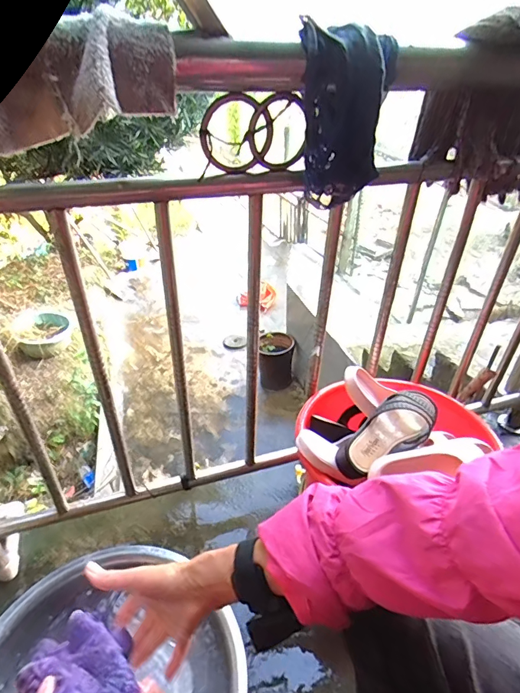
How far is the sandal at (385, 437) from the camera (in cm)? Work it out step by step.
Edges: (344, 476), (429, 397)
Real size ≈ 19.5 cm
Size in pixels = √((429 - 344)² + (476 - 397)²) = 116 px
Focal length ≈ 420 px
Distance = focal length · real size / size in pixels = 420 · 19.5 / 116 = 70.6 cm
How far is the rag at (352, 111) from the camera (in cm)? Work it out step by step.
Edges: (345, 24), (345, 203)
Real size ≈ 22.2 cm
Size in pixels = 203 - 24 = 179 px
Distance = focal length · real size / size in pixels = 420 · 22.2 / 179 = 52.1 cm
